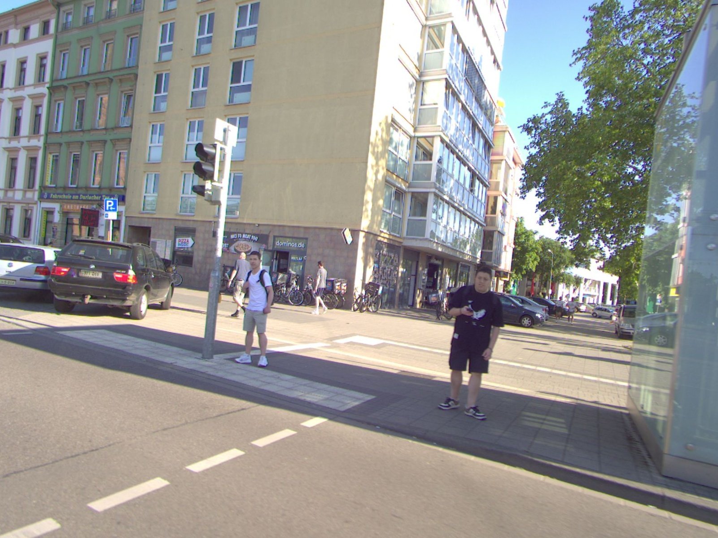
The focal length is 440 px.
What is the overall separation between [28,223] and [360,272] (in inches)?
1046

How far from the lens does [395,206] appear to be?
22300mm

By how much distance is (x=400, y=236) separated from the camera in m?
22.3

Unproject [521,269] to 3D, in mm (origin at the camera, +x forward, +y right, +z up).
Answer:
(58165, 21470, -119)

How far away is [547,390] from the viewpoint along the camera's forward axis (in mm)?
7521

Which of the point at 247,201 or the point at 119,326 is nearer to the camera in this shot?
the point at 119,326

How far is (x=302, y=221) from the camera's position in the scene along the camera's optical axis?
1979 centimetres

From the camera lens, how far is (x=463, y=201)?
2662 centimetres

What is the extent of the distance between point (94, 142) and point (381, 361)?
26785 mm

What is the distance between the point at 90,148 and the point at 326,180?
17.7 m

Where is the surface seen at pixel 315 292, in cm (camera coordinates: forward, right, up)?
(1587, -154, -81)

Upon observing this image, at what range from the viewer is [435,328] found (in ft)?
49.3

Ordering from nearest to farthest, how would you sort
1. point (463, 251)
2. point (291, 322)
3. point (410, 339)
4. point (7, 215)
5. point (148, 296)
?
point (148, 296) → point (410, 339) → point (291, 322) → point (463, 251) → point (7, 215)

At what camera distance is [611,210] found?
20.3 metres

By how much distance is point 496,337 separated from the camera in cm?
510

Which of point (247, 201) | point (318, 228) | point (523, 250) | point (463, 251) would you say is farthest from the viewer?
point (523, 250)

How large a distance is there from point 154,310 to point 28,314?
4.00 metres

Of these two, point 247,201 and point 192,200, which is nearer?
point 247,201

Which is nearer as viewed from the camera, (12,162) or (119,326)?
(119,326)

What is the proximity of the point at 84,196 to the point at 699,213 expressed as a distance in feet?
102

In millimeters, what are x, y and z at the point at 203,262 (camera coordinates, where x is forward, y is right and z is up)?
(22708, -7872, 280)

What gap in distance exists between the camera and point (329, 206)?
19.2m

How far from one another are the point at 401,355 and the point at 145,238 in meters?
22.1
